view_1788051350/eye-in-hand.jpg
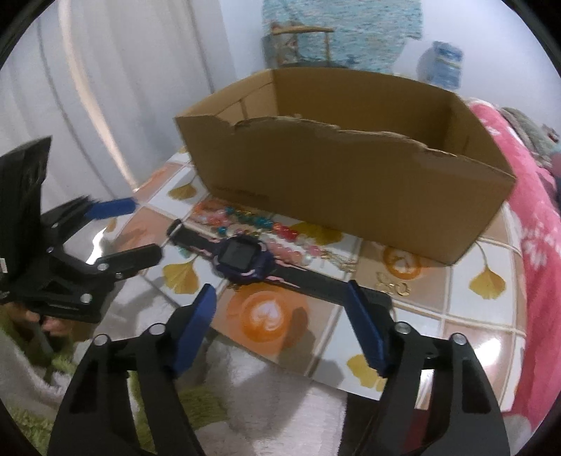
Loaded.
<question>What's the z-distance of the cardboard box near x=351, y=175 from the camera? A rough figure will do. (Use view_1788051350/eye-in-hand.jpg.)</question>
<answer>14 centimeters.</answer>
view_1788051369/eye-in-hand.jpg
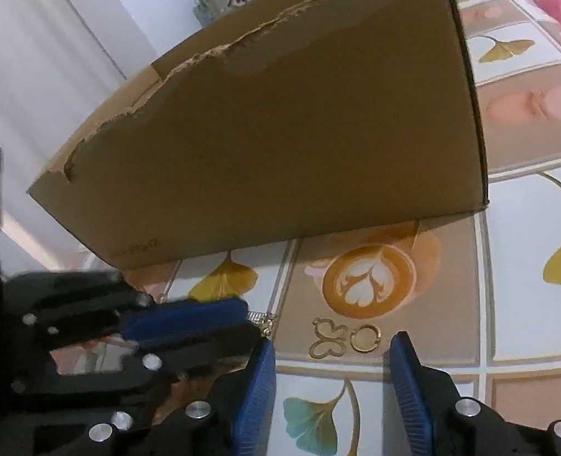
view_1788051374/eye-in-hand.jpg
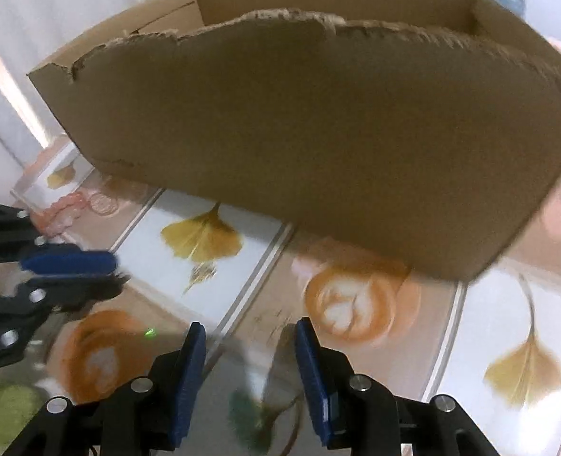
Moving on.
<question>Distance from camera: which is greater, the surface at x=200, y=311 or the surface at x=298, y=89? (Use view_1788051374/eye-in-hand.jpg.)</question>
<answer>The surface at x=200, y=311.</answer>
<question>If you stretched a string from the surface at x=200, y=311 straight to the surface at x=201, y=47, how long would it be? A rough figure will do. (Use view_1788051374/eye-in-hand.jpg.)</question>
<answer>12 centimeters.</answer>
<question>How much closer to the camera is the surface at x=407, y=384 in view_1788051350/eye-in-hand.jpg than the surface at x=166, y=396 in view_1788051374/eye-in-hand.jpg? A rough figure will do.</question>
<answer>2 centimeters.</answer>
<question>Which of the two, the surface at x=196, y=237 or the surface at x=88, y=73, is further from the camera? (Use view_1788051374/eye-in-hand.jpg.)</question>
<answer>The surface at x=196, y=237.</answer>
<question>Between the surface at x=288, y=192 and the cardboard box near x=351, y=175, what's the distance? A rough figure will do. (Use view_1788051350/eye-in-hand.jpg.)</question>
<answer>6 centimeters.</answer>
